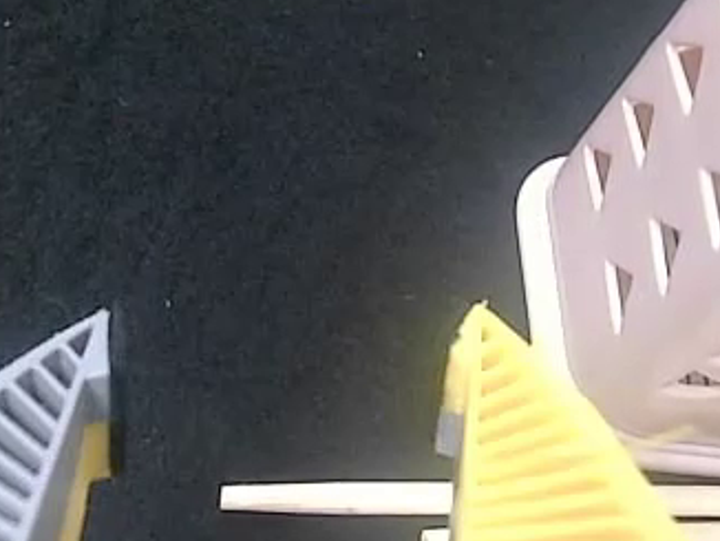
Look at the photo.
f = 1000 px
Is pixel (447, 312) located more distant from the camera compared to pixel (652, 3)?

no

For pixel (175, 409) and pixel (96, 429), whose distance to the camera is larger?

pixel (175, 409)

Can you measure pixel (290, 213) to pixel (175, 409) (mm)? A rough figure will do. Leave out the unit.

53

How far is pixel (290, 213) from where the picture was taken (mm)? A rough figure will do. Leave out the unit.

221

